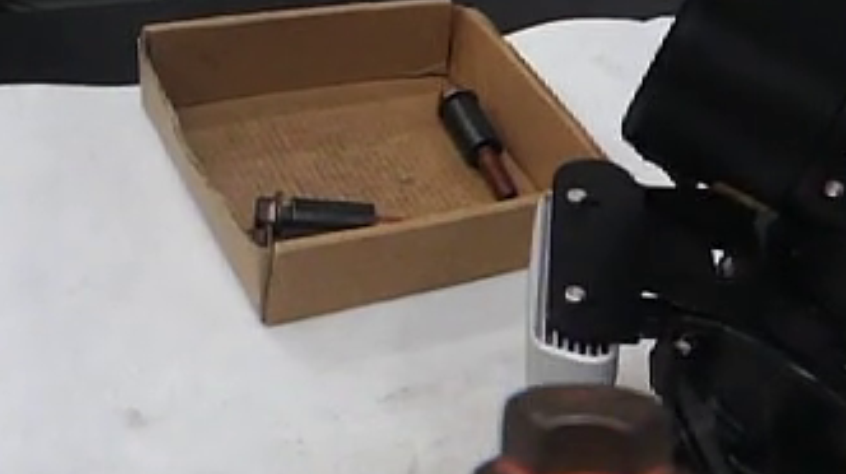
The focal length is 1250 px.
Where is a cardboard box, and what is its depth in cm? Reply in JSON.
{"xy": [289, 100], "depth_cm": 58.6}
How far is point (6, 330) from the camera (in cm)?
44.4
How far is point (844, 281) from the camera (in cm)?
32.1
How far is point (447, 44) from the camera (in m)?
0.620
